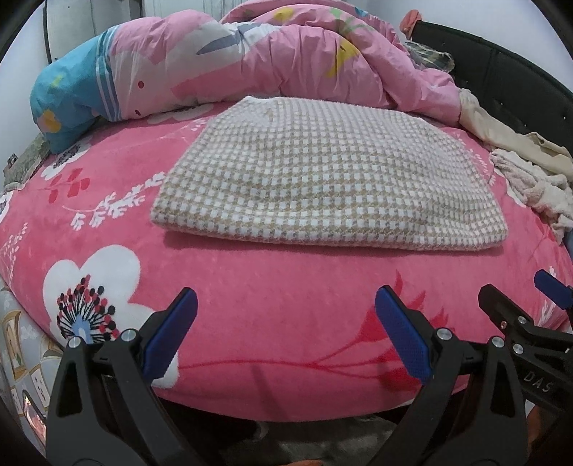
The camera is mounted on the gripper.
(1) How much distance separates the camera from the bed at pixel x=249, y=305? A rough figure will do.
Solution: 190 mm
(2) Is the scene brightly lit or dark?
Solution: Brightly lit
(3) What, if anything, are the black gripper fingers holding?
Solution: Nothing
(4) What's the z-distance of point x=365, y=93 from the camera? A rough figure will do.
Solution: 435 mm
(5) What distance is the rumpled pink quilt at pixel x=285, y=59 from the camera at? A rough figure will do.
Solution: 376 mm
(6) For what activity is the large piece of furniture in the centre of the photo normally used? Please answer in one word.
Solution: Sleeping
